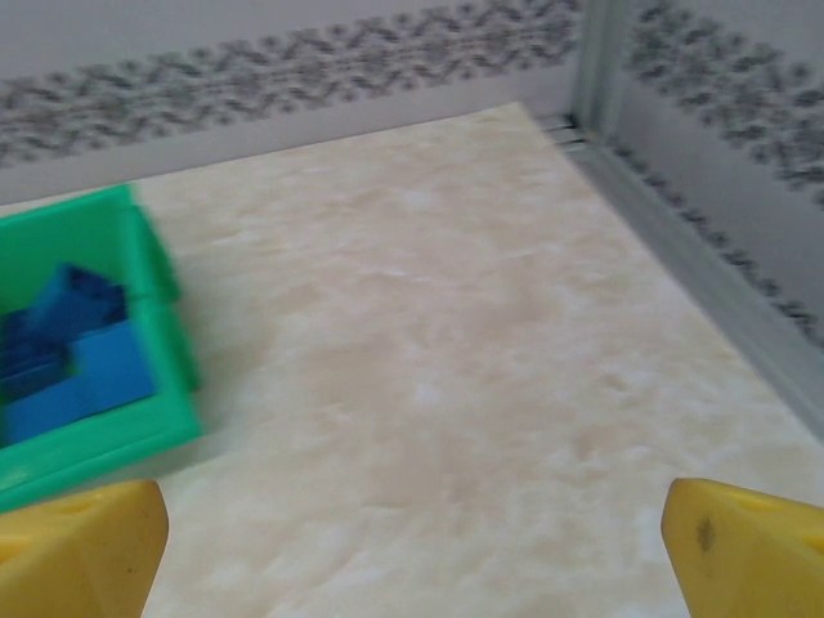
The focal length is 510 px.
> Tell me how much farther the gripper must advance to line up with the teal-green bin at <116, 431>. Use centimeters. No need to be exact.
Roughly 13 cm ahead of the tips.
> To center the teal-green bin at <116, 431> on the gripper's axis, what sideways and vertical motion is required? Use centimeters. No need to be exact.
It's 15 cm left and 9 cm down in the gripper's frame.
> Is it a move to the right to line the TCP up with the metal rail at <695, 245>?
Yes.
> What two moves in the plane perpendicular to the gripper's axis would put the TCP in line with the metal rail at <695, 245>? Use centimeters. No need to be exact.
The sideways and vertical offset from the gripper's axis to the metal rail at <695, 245> is 23 cm right and 5 cm down.
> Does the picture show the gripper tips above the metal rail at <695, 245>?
No.
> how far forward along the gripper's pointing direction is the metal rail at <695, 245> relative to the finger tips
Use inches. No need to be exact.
12 in along the approach axis.
